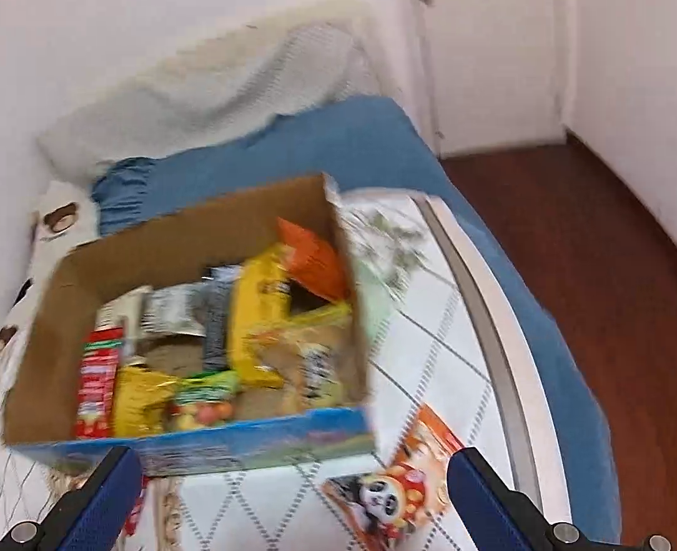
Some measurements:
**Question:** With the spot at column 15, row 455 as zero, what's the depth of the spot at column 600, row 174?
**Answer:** Around 138.2 cm deeper.

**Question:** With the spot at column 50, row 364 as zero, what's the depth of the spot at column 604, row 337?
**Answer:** Around 82.7 cm deeper.

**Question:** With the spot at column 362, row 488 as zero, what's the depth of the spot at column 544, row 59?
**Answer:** Around 129.8 cm deeper.

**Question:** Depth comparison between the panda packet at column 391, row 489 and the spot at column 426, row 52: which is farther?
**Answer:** I think the spot at column 426, row 52.

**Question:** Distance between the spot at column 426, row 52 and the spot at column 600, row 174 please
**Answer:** approx 112.3 cm

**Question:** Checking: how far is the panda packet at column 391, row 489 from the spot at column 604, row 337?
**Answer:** Best guess: 129.0 cm.

